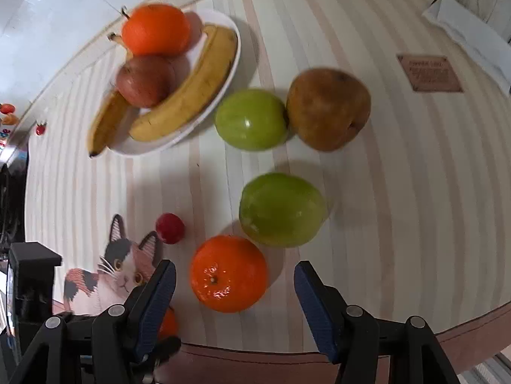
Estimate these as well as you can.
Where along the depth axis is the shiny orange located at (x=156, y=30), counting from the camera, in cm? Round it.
19 cm

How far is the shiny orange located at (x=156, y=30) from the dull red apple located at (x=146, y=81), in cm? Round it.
6 cm

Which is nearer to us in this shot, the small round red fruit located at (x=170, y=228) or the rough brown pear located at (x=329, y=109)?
the rough brown pear

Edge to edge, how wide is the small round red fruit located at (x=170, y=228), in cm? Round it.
3 cm

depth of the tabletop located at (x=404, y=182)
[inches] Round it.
6 in

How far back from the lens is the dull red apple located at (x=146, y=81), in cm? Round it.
20 cm

